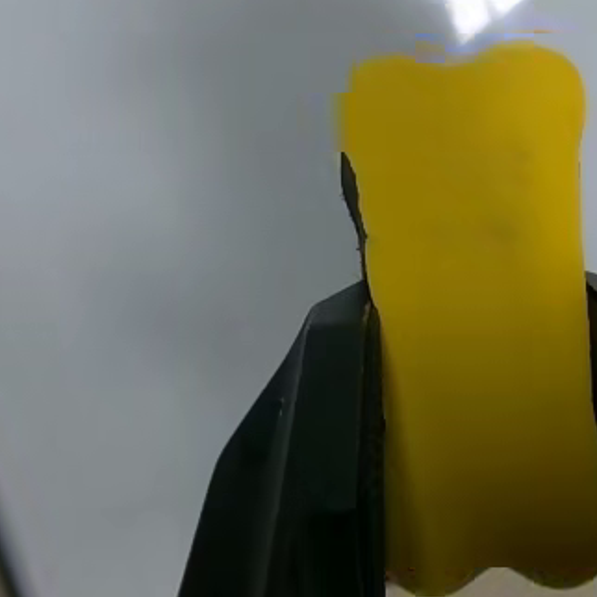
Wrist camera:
<question>Measure longest side of the eraser.</question>
<answer>5.7 cm</answer>
<question>Width across the eraser, please.</question>
<answer>2.3 cm</answer>
<question>How much distance separates the camera from the eraser?</question>
<answer>7.9 cm</answer>
